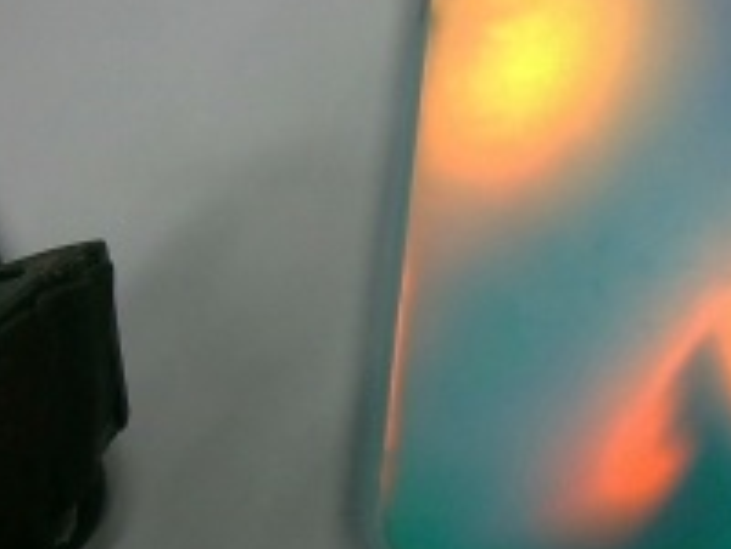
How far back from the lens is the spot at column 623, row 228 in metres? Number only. 0.133
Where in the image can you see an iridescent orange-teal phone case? column 623, row 206
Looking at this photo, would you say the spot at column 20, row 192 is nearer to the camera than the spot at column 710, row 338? Nope.
